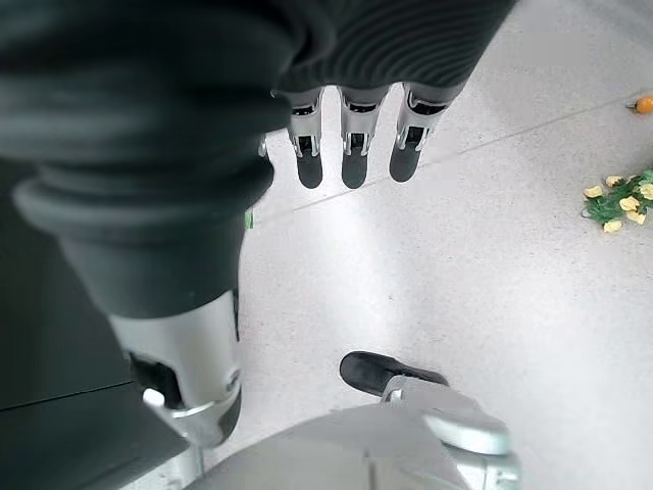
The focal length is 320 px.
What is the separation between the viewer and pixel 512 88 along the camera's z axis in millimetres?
589

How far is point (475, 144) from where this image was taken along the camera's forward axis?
57.3 centimetres

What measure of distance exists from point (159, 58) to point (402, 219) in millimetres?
555

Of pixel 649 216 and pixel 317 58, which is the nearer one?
pixel 317 58

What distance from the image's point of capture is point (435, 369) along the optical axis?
50.3 centimetres

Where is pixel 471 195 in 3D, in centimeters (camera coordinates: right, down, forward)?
(27.4, -11.1, 55.1)

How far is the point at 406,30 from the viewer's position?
0.222ft

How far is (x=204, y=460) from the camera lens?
57.1 cm

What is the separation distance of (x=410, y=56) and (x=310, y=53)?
0.089 ft

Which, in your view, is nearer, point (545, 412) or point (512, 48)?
point (545, 412)

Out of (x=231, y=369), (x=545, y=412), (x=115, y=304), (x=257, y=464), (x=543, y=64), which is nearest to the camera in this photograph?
(x=115, y=304)

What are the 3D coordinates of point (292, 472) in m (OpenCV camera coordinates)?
(-0.006, 0.072, 0.110)

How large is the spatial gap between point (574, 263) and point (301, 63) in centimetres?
58.9

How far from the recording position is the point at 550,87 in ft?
1.889

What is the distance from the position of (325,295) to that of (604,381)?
0.419 metres

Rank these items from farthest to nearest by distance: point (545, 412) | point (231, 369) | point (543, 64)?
point (543, 64) → point (545, 412) → point (231, 369)

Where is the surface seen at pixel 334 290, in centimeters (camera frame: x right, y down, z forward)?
(4.0, 5.2, 56.3)

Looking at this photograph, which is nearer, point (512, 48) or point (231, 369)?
point (231, 369)

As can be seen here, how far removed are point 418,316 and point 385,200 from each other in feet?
0.694

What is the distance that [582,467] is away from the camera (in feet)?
1.428

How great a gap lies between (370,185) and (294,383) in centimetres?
37.6

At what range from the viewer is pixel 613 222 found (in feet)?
1.614

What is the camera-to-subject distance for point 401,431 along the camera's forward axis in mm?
167
